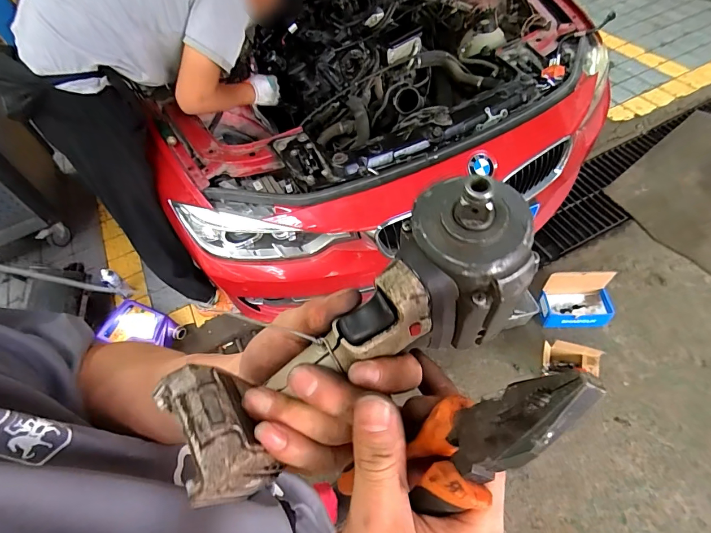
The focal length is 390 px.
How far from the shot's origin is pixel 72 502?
8.70 inches

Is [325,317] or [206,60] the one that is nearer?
[325,317]

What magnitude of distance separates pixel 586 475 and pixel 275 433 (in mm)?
1432

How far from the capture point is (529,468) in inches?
48.48

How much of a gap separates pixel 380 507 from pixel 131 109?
1.19m

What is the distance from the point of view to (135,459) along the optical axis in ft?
0.96

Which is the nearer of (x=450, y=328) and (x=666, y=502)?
(x=450, y=328)

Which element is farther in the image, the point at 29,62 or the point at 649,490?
the point at 649,490

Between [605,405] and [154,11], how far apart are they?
5.822 feet

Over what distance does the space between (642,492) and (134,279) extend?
2.23 m

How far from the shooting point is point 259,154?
1169 mm

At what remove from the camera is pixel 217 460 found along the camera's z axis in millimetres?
169

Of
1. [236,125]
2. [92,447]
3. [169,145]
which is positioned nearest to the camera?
[92,447]

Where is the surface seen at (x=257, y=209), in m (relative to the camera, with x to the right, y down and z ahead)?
(-0.277, -0.160, 1.094)

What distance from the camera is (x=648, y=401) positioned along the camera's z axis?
137.9cm

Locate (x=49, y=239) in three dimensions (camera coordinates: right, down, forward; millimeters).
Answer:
(-1572, -140, 1991)

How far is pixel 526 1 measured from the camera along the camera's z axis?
148.5cm

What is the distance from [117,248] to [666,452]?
2524mm

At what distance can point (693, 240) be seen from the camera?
5.743ft

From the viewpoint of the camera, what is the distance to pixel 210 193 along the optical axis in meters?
1.11

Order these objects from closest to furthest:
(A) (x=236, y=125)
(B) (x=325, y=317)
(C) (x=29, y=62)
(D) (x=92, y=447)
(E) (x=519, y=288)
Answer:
(E) (x=519, y=288)
(B) (x=325, y=317)
(D) (x=92, y=447)
(C) (x=29, y=62)
(A) (x=236, y=125)

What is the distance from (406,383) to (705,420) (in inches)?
66.71

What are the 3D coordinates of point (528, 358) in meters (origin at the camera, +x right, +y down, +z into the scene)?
(0.663, 0.354, 1.485)
